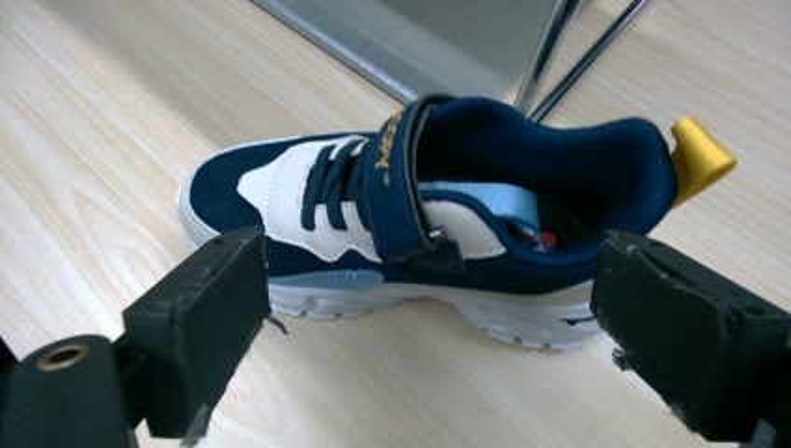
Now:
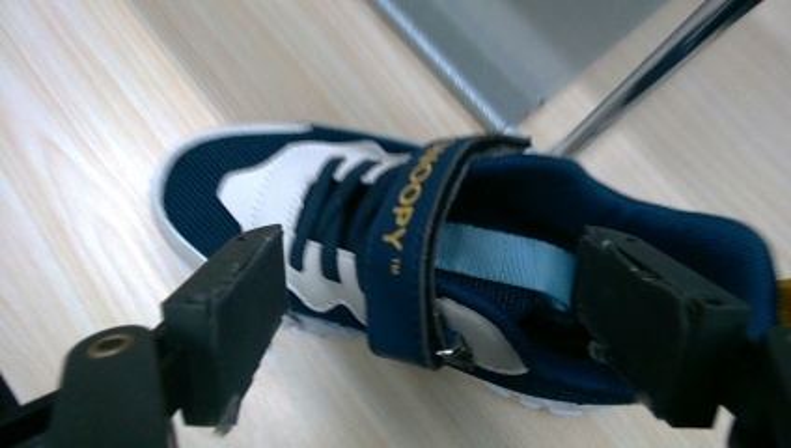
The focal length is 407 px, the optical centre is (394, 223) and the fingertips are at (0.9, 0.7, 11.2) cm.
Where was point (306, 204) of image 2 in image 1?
[310, 182]
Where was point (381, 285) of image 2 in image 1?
[379, 201]
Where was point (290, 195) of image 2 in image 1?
[296, 180]
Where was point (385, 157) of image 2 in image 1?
[365, 138]
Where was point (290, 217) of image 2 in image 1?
[298, 196]
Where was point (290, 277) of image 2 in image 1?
[304, 238]
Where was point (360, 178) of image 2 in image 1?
[350, 152]
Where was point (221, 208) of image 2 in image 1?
[240, 200]
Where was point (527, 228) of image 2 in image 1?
[488, 176]
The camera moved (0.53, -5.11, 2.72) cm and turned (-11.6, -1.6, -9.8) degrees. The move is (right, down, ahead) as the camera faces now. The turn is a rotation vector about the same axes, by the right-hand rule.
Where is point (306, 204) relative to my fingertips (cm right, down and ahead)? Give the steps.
Match in image 1: (310, 182)
Lens distortion: small
With the camera's turn undone = (310, 182) rotated by (11.6, 1.6, 9.8) degrees = (334, 83)
Shift in y = 83 - 204 = -121 px
Pixels from centre = 83 - 223 = -140 px
Depth = (focal length · move down - pixels from centre · move ahead) / shift = (407 · (-5.11) - (-140) · 2.72) / (-121) = (-2079.77 - (-380.8)) / (-121) = -1698.97 / (-121) = 14.0 cm
Right of the camera = (x - centre x) · depth / focal length = (306 - 394) · 14.0 / 407 = -3.0 cm
Down from the camera = (y - centre y) · depth / focal length = (204 - 223) · 14.0 / 407 = -0.7 cm
From the fingertips = (right, down, depth) - fingertips = (-3.0, -0.7, 14.0) - (0.9, 0.7, 11.2) = (-3.9, -1.4, 2.8) cm
If I closed now, would that point be between the fingertips? no
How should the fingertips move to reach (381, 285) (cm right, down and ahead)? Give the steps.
Match in image 1: (379, 201)
Lens distortion: small
With the camera's turn undone = (379, 201) rotated by (11.6, 1.6, 9.8) degrees = (401, 115)
Shift in y = 115 - 285 = -170 px
Pixels from centre = 115 - 223 = -108 px
Depth = (focal length · move down - pixels from centre · move ahead) / shift = (407 · (-5.11) - (-108) · 2.72) / (-170) = (-2079.77 - (-293.76)) / (-170) = -1786.01 / (-170) = 10.5 cm
Right of the camera = (x - centre x) · depth / focal length = (381 - 394) · 10.5 / 407 = -0.3 cm
Down from the camera = (y - centre y) · depth / focal length = (285 - 223) · 10.5 / 407 = 1.6 cm
From the fingertips = (right, down, depth) - fingertips = (-0.3, 1.6, 10.5) - (0.9, 0.7, 11.2) = (-1.2, 0.9, -0.7) cm
If I closed now, would that point be between the fingertips? yes
